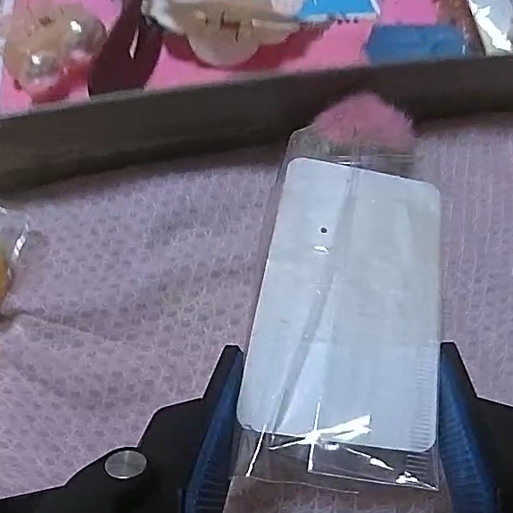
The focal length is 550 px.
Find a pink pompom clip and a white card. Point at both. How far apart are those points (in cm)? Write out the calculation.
Pink pompom clip: at (368, 121), depth ≈ 18.7 cm
White card: at (351, 322), depth ≈ 11.4 cm
Offset across the image ≈ 5.7 cm
Depth offset = 18.7 - 11.4 = 7.3 cm
Total distance = √(offset across the image² + depth offset²) = √(5.7² + 7.3²) = 9.3 cm
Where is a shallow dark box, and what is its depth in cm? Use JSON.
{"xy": [248, 112], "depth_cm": 19.0}
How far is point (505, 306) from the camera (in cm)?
19.1
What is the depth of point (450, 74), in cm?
20.8
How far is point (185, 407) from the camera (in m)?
0.094
